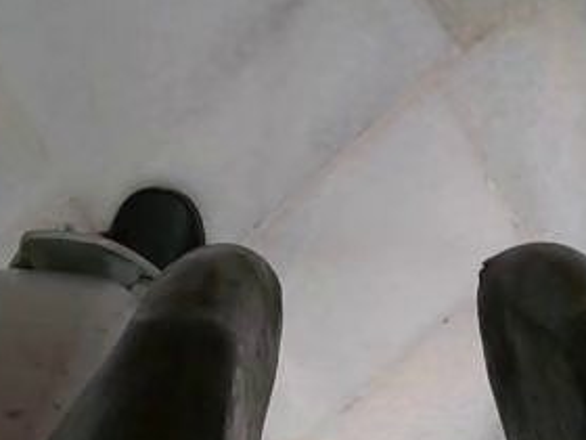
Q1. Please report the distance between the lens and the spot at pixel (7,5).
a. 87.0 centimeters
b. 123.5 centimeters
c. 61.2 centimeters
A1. c.

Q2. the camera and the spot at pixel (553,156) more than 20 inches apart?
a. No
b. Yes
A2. b.

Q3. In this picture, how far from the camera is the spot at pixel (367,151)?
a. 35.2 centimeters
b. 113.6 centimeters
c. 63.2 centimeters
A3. c.

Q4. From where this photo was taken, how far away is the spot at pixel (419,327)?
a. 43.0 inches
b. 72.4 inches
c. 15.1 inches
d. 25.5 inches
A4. d.

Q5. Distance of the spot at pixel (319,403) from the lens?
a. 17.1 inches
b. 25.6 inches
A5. b.

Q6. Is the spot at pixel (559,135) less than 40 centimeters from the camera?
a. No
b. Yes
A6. a.

